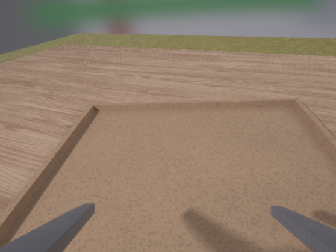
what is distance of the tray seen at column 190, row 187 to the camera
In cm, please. 23.1 centimetres.
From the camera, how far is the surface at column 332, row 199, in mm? 209 millimetres.
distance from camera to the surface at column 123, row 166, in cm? 26.4 centimetres.
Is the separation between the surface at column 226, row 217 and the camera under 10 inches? Yes.
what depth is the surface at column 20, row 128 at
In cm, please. 36.1 centimetres.
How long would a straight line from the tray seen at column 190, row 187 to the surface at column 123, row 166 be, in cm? 7.7 centimetres.
